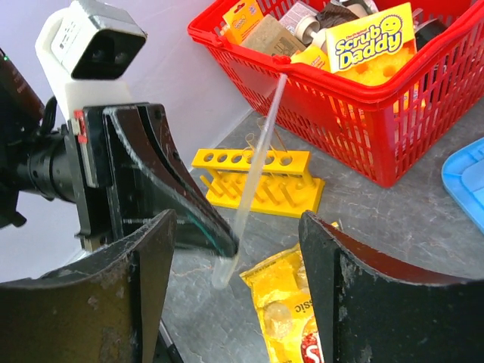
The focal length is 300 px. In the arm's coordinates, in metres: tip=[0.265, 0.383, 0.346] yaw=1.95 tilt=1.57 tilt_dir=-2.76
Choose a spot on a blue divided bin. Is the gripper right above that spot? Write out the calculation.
Blue divided bin: at (463, 170)
Where the gripper would land: (347, 341)
Gap right in the picture ≈ 0.216 m
Gap up in the picture ≈ 0.200 m
Picture right, in the arm's axes = (cos(yaw), sin(yaw)) = (cos(1.95), sin(1.95)) = (-0.370, 0.929)
Picture up, in the arm's axes = (-sin(yaw), cos(yaw)) = (-0.929, -0.370)
Move = gap right × picture right + gap up × picture up = 0.216 × (-0.370, 0.929) + 0.200 × (-0.929, -0.370) = (-0.266, 0.127) m
New position = tip + move = (0.265, 0.383) + (-0.266, 0.127) = (-0.001, 0.510) m
Length of the move = √((-0.266)² + 0.127²) = 0.295 m
Lined up (within 0.02 m)? 0.295 ≥ 0.02, so no
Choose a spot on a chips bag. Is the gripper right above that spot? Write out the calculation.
Chips bag: at (276, 281)
Where the gripper would land: (347, 341)
Gap right in the picture ≈ -0.079 m
Gap up in the picture ≈ 0.083 m
Picture right, in the arm's axes = (cos(yaw), sin(yaw)) = (cos(1.95), sin(1.95)) = (-0.370, 0.929)
Picture up, in the arm's axes = (-sin(yaw), cos(yaw)) = (-0.929, -0.370)
Move = gap right × picture right + gap up × picture up = -0.079 × (-0.370, 0.929) + 0.083 × (-0.929, -0.370) = (-0.048, -0.104) m
New position = tip + move = (0.265, 0.383) + (-0.048, -0.104) = (0.217, 0.279) m
Length of the move = √((-0.048)² + (-0.104)²) = 0.115 m
Lined up (within 0.02 m)? 0.115 ≥ 0.02, so no
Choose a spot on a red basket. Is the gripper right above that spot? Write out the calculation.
Red basket: at (346, 117)
Where the gripper would land: (347, 341)
Gap right in the picture ≈ 0.078 m
Gap up in the picture ≈ 0.211 m
Picture right, in the arm's axes = (cos(yaw), sin(yaw)) = (cos(1.95), sin(1.95)) = (-0.370, 0.929)
Picture up, in the arm's axes = (-sin(yaw), cos(yaw)) = (-0.929, -0.370)
Move = gap right × picture right + gap up × picture up = 0.078 × (-0.370, 0.929) + 0.211 × (-0.929, -0.370) = (-0.225, -0.006) m
New position = tip + move = (0.265, 0.383) + (-0.225, -0.006) = (0.040, 0.377) m
Length of the move = √((-0.225)² + (-0.006)²) = 0.225 m
Lined up (within 0.02 m)? 0.225 ≥ 0.02, so no
